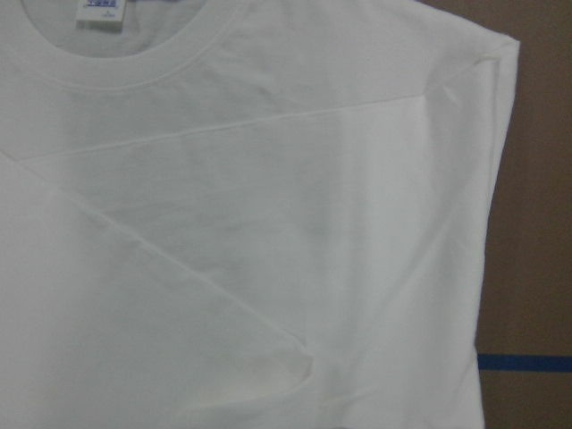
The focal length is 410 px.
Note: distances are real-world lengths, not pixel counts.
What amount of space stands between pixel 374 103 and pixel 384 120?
1.3 cm

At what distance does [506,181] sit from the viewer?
0.270 metres

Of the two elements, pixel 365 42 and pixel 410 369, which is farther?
pixel 365 42

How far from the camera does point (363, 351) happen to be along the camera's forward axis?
255 millimetres

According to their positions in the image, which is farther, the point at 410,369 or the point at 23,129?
the point at 23,129

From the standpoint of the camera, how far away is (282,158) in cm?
26.9

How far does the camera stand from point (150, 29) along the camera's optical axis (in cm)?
27.7

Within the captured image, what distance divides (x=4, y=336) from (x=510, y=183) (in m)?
0.334

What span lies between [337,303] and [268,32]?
184mm

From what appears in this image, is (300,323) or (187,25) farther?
(187,25)

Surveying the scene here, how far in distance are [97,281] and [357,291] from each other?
0.533 ft

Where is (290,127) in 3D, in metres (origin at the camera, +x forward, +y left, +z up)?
(0.271, -0.002, 0.056)

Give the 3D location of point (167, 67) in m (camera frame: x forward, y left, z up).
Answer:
(0.274, 0.079, 0.097)

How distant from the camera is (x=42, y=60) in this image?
0.274m

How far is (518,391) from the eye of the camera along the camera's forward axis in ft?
0.841

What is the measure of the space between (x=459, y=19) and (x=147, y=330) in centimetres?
28.9

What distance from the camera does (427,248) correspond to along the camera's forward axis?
0.839 feet

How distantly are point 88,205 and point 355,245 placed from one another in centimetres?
17.2

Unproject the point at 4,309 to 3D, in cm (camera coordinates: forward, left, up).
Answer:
(25.5, 17.6, -6.0)

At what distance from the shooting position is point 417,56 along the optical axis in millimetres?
277

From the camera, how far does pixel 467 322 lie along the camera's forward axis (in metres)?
0.239
